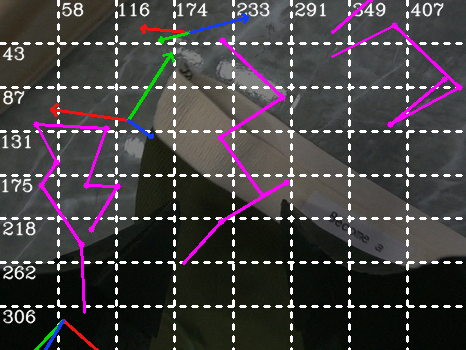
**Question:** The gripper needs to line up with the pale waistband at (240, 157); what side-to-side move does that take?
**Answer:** 0.6 cm right

